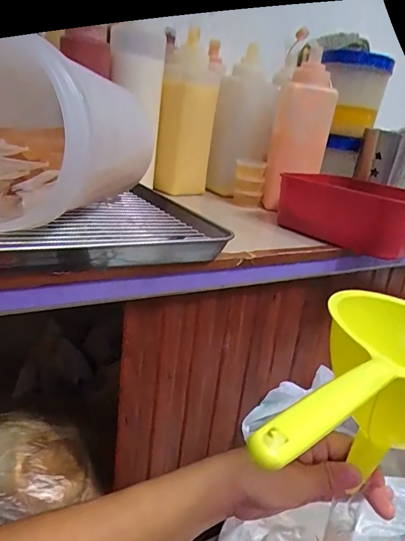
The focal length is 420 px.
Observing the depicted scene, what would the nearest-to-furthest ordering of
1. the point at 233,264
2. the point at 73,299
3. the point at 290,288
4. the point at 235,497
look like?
the point at 235,497, the point at 73,299, the point at 233,264, the point at 290,288

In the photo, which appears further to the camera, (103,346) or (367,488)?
(103,346)

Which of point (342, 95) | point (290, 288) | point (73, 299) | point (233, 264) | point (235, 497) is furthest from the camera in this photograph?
point (342, 95)

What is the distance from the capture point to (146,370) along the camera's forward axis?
0.439 m

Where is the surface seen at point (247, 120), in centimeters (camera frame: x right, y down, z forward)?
(7.6, -25.1, 69.6)

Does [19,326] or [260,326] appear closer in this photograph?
[260,326]

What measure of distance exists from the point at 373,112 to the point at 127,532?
0.689 m

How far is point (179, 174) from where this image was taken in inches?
27.37

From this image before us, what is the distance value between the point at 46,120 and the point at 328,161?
45.0cm

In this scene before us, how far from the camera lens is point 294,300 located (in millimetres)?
519

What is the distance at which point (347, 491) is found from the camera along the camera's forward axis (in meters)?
0.310

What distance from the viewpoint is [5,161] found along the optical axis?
35.3 cm

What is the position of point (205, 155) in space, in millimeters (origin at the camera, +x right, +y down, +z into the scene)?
(5, -191, 694)

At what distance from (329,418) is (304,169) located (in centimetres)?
54.5

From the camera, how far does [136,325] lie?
408 millimetres

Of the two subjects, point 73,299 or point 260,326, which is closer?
point 73,299

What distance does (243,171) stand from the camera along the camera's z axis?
0.671 m

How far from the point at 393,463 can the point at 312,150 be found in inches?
17.80

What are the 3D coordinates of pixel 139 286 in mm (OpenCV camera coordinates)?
(-57, 14, 378)

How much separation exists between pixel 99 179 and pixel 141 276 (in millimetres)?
97

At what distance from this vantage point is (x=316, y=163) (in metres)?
0.655

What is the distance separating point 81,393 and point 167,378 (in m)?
0.300

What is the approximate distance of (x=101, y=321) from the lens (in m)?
0.741
